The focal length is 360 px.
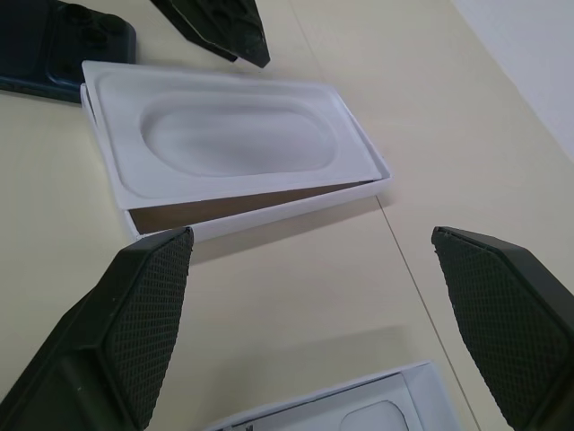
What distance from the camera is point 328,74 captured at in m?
0.318

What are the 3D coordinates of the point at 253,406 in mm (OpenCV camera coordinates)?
(-12, 81, 149)

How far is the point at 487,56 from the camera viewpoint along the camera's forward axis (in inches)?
20.24

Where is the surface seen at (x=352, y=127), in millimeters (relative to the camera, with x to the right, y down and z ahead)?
(55, -68, 277)

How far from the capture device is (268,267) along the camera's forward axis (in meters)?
0.189

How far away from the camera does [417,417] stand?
17.5 cm

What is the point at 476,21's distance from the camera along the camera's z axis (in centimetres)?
52.8

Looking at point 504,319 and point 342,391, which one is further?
point 342,391

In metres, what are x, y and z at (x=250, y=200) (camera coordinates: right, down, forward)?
(-0.018, -0.008, 0.202)

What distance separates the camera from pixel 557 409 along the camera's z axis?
0.060 metres

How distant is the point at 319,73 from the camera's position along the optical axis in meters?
0.313

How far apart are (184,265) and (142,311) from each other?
26 millimetres

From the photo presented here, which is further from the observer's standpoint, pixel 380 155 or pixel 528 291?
pixel 380 155

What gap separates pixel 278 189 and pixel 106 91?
0.112 meters

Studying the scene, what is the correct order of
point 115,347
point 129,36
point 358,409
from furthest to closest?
1. point 129,36
2. point 358,409
3. point 115,347

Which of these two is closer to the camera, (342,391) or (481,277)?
(481,277)

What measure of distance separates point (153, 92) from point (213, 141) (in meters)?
0.045

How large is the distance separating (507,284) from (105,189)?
0.563ft

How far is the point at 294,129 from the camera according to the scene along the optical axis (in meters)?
0.256

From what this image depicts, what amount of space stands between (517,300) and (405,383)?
0.137 meters

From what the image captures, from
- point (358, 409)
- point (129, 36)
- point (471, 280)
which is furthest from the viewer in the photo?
point (129, 36)

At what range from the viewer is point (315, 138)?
0.851 feet

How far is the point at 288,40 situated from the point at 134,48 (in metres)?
0.146
